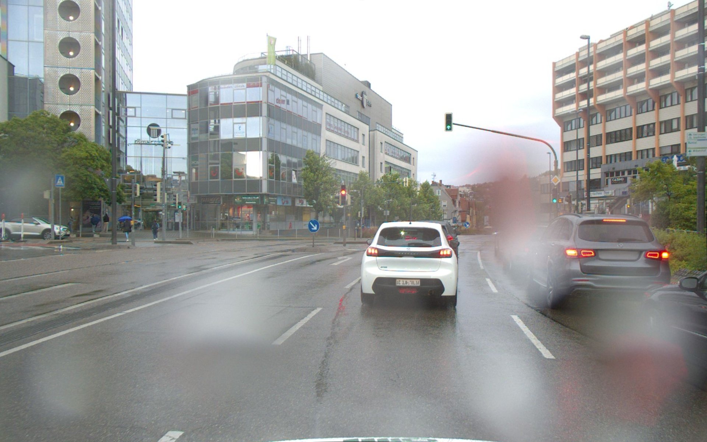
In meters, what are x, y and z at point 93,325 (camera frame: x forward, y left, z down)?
(8.10, 3.62, 1.40)

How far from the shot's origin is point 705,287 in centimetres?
567

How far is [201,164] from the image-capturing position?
7645 cm

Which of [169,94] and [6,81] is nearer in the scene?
[6,81]

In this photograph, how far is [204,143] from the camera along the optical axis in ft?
217

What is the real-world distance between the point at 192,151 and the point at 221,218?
44.1 feet

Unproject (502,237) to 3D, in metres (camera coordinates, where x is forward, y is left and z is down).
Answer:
(23.94, -5.76, 0.77)

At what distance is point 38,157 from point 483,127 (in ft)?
128

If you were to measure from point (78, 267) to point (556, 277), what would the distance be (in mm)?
12682

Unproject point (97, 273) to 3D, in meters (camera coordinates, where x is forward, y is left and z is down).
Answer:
(14.90, 6.55, 1.35)

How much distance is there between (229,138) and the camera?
65.1 metres

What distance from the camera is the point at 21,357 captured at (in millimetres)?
6205

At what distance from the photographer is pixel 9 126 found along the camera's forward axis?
52810 mm

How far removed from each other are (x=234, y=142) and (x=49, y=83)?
734 inches

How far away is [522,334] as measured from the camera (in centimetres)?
809

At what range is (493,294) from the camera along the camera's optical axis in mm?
12007

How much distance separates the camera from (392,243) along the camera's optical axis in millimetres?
10030

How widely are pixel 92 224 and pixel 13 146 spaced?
43.3 ft

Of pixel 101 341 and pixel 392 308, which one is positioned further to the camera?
pixel 392 308

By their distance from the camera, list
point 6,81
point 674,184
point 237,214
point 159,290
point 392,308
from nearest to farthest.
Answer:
point 392,308, point 159,290, point 674,184, point 6,81, point 237,214

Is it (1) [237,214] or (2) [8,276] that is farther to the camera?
(1) [237,214]

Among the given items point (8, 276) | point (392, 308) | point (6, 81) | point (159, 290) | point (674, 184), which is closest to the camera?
point (392, 308)

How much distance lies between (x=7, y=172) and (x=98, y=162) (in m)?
7.12
